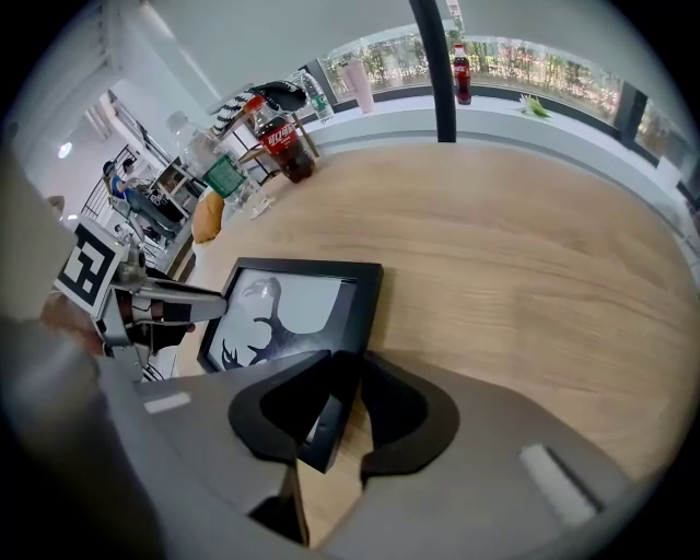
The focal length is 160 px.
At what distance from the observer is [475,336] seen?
3.36 inches

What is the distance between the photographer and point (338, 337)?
0.372 ft

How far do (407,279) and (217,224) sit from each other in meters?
1.314

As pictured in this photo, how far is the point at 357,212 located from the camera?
174mm

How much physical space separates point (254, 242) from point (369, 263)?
0.658ft

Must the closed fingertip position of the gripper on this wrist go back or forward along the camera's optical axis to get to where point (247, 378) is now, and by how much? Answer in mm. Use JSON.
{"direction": "back", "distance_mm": 48}

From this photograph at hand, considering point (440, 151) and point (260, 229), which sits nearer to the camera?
point (440, 151)

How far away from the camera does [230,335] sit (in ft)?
0.515

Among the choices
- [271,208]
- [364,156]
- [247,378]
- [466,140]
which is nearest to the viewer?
[247,378]

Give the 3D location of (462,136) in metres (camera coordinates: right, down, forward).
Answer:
(0.440, -0.538, 0.459)

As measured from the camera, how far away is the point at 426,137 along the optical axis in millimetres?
544

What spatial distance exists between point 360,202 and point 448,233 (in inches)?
4.02

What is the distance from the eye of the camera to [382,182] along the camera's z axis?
0.184 m

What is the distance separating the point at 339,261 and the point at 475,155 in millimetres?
215

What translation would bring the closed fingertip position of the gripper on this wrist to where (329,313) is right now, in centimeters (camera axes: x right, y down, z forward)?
(-0.9, -2.2, 1.8)

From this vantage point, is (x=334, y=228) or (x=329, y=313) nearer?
(x=329, y=313)

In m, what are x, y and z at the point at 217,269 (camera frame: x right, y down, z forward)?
(-0.241, -0.006, 0.252)

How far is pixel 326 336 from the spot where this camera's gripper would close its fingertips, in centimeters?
1.6

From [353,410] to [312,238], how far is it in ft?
0.541

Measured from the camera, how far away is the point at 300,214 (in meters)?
0.216

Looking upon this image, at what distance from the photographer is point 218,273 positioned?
9.57 inches

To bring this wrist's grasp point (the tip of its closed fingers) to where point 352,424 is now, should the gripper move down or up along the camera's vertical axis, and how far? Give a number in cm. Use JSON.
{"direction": "down", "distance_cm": 4.8}

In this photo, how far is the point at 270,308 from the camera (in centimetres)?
15.0

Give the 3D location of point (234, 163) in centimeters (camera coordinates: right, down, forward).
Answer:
(-18.4, -17.5, 20.3)

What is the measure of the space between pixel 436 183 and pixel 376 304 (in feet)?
0.471

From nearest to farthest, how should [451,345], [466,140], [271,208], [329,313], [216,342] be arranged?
[451,345] < [329,313] < [216,342] < [271,208] < [466,140]

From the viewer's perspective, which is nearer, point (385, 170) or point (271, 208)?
point (385, 170)
